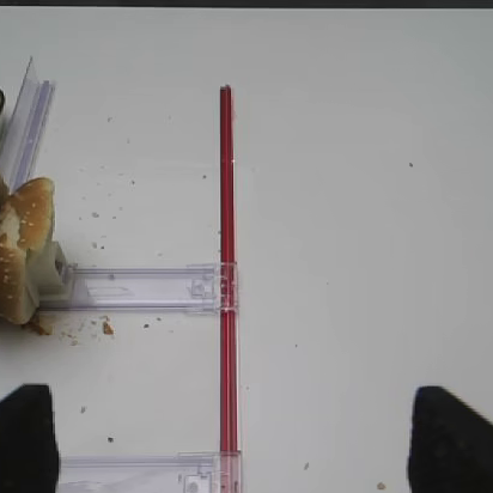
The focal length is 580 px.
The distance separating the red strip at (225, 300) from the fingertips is 28 cm.
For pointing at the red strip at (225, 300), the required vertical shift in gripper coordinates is down.
